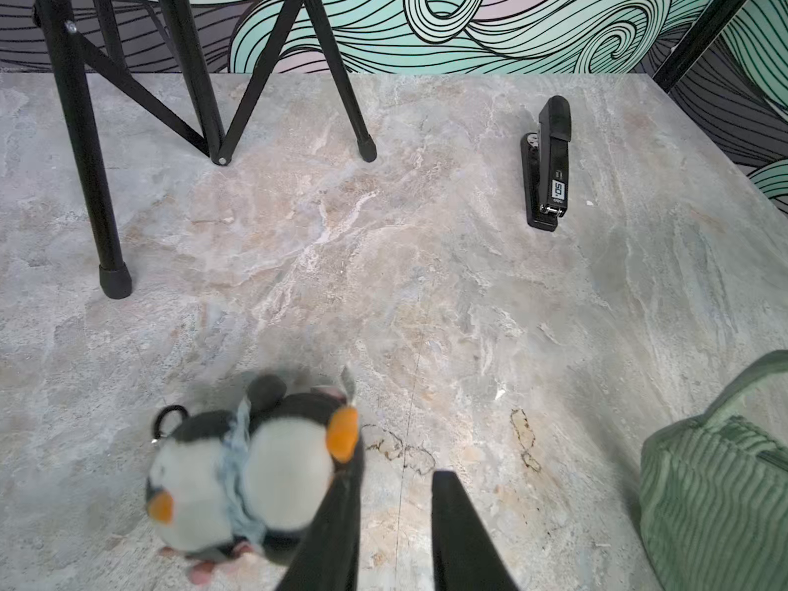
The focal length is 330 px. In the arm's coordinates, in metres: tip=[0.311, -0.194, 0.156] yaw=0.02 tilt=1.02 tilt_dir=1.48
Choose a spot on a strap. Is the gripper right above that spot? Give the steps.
Strap: at (724, 403)
Going straight down, the gripper lands at: (355, 503)
Offset right in the image: about 0.194 m
Offset up in the image: about 0.043 m
Image right, in the arm's axes = (cos(yaw), sin(yaw)) = (cos(0.02), sin(0.02)) = (1.000, 0.020)
Image up, in the arm's axes = (-sin(yaw), cos(yaw)) = (-0.020, 1.000)
Move = offset right * image right + offset up * image up = 0.194 * (1.000, 0.020) + 0.043 * (-0.020, 1.000) = (0.193, 0.047) m
New position = tip + move = (0.311, -0.194) + (0.193, 0.047) = (0.504, -0.147) m
Distance to move = sqrt(0.193^2 + 0.047^2) = 0.199 m
Lined up (within 0.02 m)? 0.199 >= 0.02, so no
